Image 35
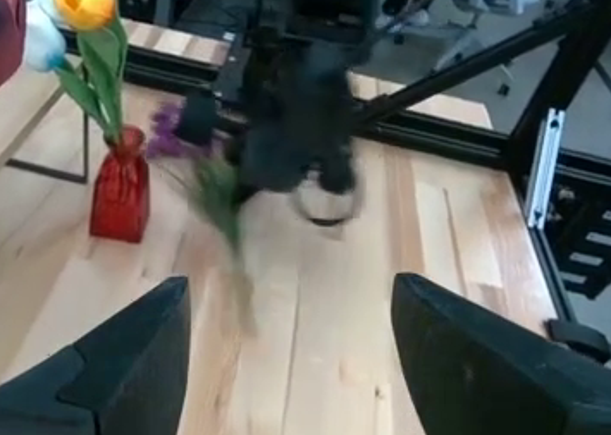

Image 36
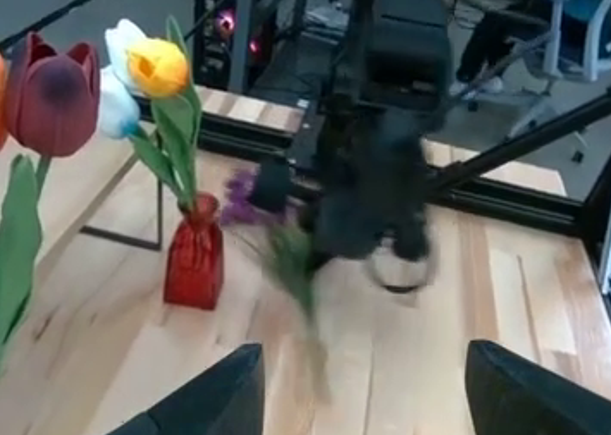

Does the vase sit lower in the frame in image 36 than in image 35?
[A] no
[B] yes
B
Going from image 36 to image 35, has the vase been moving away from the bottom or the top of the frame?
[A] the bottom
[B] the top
A
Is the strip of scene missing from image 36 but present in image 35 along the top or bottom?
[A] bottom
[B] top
A
